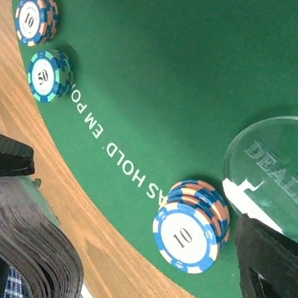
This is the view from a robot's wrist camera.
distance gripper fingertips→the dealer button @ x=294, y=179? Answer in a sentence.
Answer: I'd put it at 0.097m.
